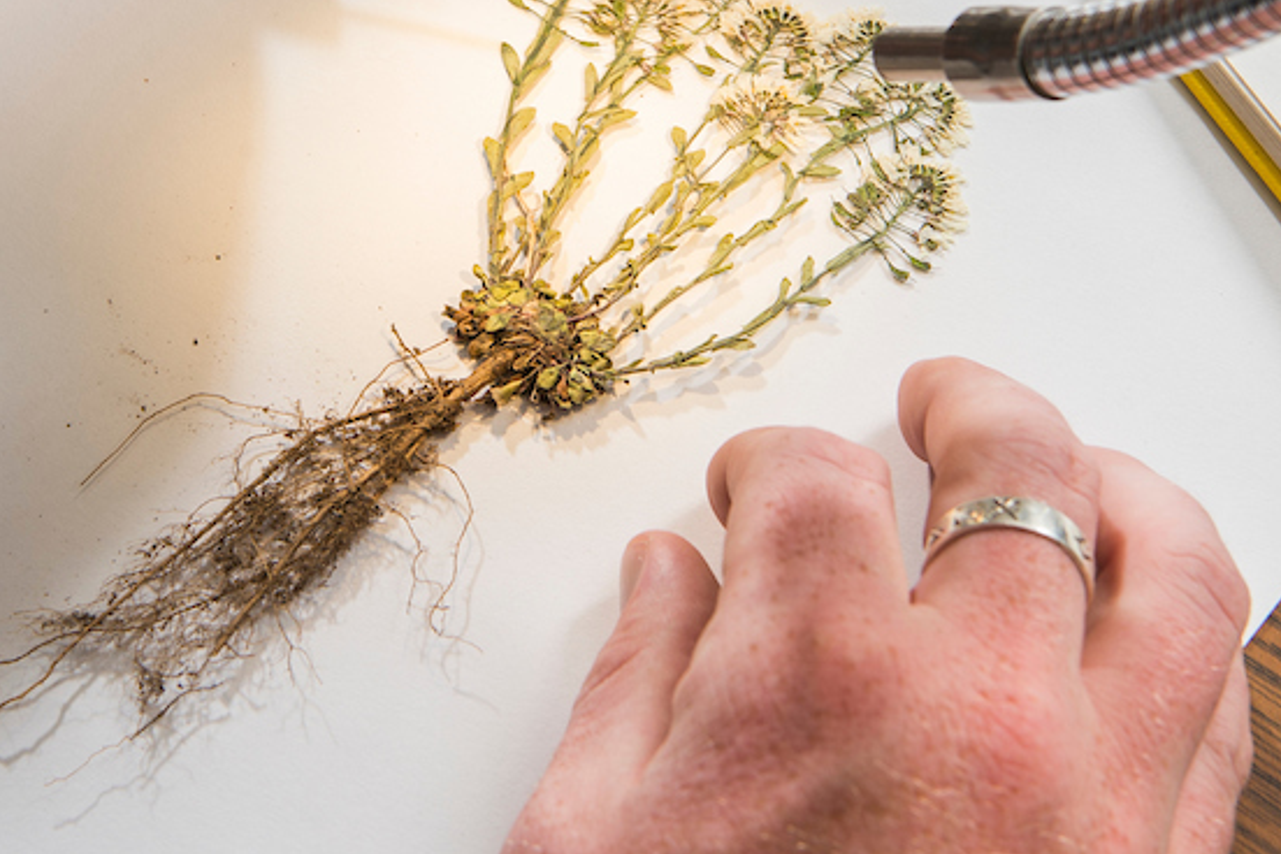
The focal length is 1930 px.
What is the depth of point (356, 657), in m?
0.358
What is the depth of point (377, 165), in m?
0.402
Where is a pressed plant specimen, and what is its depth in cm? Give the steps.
Location: (544, 300)
Edge pixels: (17, 695), (878, 26)
Apparent size = sqrt((878 - 17)^2 + (695 - 26)^2) = 1090 px
True size: about 22.0 cm
Distance = focal length * true size / apparent size = 1930 * 22.0 / 1090 = 39.0 cm
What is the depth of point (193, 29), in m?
0.418
